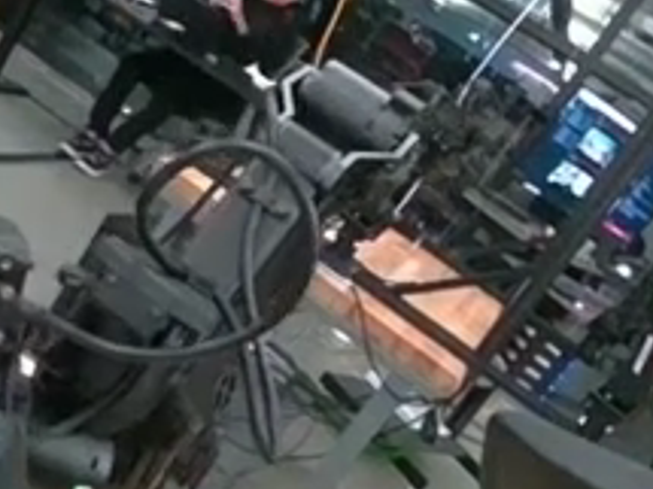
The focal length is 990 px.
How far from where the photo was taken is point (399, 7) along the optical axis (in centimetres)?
404.8

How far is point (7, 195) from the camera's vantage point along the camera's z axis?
3856 mm

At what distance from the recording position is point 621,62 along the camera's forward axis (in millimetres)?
3817

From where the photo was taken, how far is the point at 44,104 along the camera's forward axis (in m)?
4.883

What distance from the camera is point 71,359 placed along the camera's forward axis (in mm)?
442

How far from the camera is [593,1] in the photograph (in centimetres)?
383.3

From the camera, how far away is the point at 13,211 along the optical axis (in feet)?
12.208

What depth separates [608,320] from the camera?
116.52 inches

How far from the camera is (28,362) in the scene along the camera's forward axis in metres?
0.414
